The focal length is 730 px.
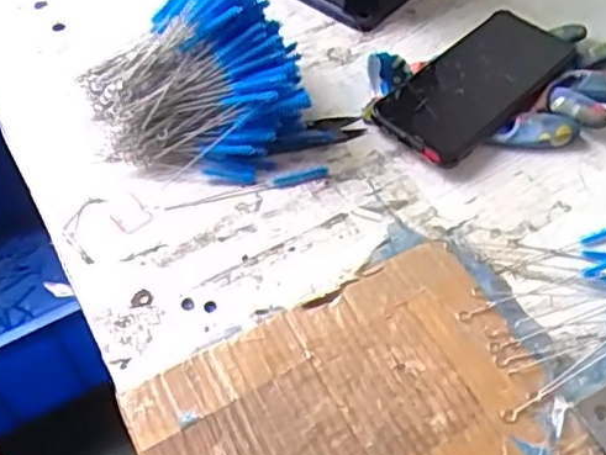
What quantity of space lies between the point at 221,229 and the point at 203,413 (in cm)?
12.7

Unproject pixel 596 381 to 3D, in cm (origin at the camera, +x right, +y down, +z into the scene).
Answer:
(16.5, 8.7, 41.3)

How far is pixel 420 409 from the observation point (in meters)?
0.411

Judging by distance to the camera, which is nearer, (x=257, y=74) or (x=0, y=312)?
(x=257, y=74)

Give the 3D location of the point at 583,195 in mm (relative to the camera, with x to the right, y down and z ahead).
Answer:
(191, -22, 501)

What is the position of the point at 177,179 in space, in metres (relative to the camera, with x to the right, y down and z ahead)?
(-0.087, -0.033, 0.510)

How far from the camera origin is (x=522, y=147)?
0.521 metres

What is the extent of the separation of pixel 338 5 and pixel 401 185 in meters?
0.179

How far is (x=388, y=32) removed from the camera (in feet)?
1.982

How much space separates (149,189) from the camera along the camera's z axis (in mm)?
508

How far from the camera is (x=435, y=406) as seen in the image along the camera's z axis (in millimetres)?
411

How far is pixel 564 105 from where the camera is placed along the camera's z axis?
20.93 inches

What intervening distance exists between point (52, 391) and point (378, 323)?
0.756 metres

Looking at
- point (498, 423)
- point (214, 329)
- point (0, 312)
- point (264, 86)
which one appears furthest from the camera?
point (0, 312)

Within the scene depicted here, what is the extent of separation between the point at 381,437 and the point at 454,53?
1.007ft

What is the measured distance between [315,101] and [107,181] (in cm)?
16.1

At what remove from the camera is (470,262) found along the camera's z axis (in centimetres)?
46.6

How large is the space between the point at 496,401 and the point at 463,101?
22.2cm

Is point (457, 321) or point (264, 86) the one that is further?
point (264, 86)

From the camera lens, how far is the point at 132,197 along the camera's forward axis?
50.2cm

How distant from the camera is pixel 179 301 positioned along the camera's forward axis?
1.504ft

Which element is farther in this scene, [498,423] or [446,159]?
[446,159]

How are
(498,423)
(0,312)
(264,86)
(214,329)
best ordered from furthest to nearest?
(0,312) > (264,86) > (214,329) > (498,423)
